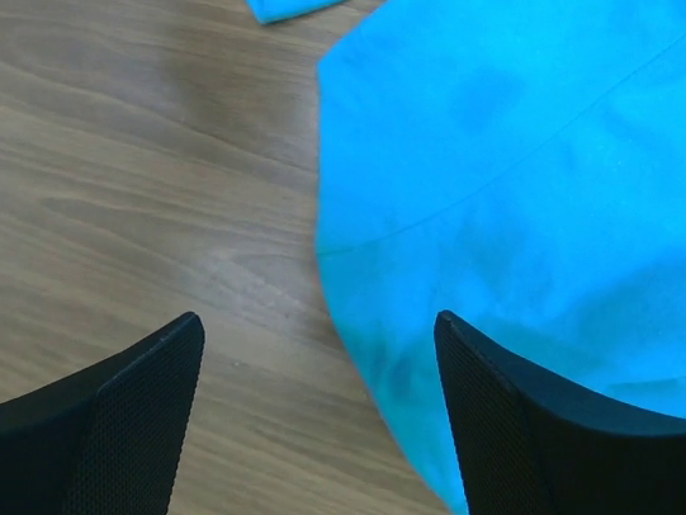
Where along the depth axis is the spot at x=97, y=296, counting from the camera?
Options: 9.1 inches | 12.8 inches | 6.5 inches
9.1 inches
I'm wondering how far the spot at x=312, y=260 is from the spot at x=349, y=126.
Options: 1.2 inches | 2.3 inches
2.3 inches
which is deeper the spot at x=616, y=320 or the spot at x=312, y=260
Options: the spot at x=312, y=260 | the spot at x=616, y=320
the spot at x=312, y=260
In this picture, how far from the camera is the spot at x=585, y=170?
Options: 4.8 inches | 10.0 inches | 14.4 inches | 6.9 inches
6.9 inches
Give me the depth of the spot at x=648, y=388.
Options: 7.1 inches | 12.0 inches
7.1 inches
How far from the spot at x=97, y=296 is the spot at x=648, y=388?
Options: 6.0 inches | 9.2 inches | 3.9 inches
9.2 inches
